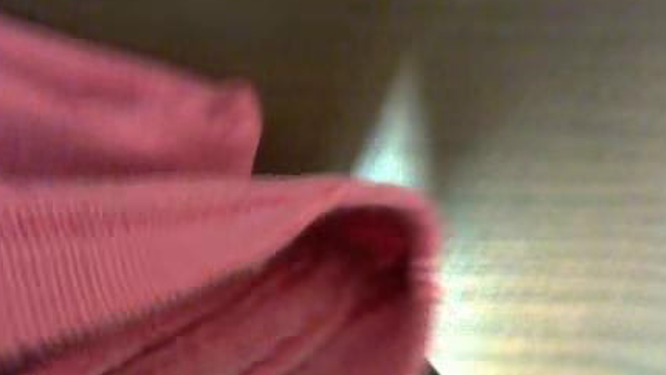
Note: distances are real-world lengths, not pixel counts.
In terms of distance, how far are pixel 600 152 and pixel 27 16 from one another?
111 mm

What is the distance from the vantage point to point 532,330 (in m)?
0.12

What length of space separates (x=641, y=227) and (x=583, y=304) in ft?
0.08

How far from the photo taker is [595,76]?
0.09 meters

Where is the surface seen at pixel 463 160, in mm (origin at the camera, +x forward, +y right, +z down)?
(101, 26, -5)

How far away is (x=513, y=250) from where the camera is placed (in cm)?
11.1

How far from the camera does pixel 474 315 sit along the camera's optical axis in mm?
120

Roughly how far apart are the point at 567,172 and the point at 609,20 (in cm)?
3.0

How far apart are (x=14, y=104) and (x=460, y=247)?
9.2 centimetres

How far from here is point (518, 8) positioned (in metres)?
0.09

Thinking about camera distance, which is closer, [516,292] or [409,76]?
[409,76]

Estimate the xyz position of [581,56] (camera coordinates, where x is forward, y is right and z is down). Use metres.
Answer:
(0.091, 0.045, -0.024)

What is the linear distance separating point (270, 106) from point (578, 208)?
0.07 m

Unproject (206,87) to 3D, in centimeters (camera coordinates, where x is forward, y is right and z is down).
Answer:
(9.6, -2.4, -1.9)

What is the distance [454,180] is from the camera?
0.339ft

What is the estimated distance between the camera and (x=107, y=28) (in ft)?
0.30

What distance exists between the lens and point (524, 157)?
101 millimetres

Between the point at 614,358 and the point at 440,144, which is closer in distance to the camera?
the point at 440,144

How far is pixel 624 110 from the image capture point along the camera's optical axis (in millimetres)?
96
